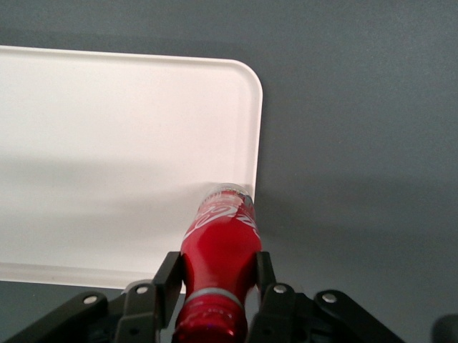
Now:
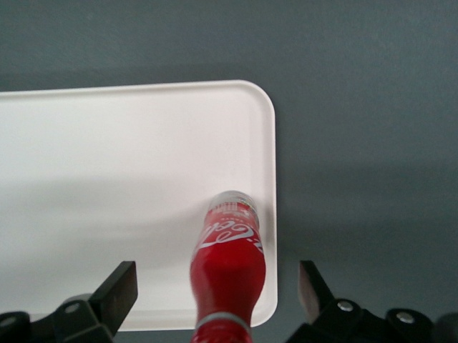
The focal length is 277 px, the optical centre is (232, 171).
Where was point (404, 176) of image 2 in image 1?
[379, 169]
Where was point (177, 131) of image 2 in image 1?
[169, 102]
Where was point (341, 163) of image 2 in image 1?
[321, 150]
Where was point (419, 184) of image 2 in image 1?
[392, 178]
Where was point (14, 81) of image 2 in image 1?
[17, 37]
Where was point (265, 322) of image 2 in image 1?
hidden
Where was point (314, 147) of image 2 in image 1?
[297, 132]
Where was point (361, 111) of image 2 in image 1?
[345, 102]
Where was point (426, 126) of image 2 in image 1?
[404, 124]
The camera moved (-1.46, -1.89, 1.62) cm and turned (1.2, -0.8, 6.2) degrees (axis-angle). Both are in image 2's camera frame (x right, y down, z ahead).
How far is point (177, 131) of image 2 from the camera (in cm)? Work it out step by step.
In image 1: (169, 102)
Lens distortion: small
Corrected for the turn = (169, 102) rotated by (-1.2, 0.8, -6.2) degrees = (167, 115)
Shift in y = 115 − 131 = -16 px
Pixels from centre = 115 − 171 = -56 px
Depth = (focal length × move down − pixels from centre × move ahead) ÷ shift = (277 × (-1.89) − (-56) × 1.62) ÷ (-16) = (-523.53 − (-90.72)) ÷ (-16) = -432.81 ÷ (-16) = 27.1 cm
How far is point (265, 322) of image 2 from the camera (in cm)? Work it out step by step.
In image 1: hidden, so can't triangulate
Estimated depth ≈ 32.5 cm
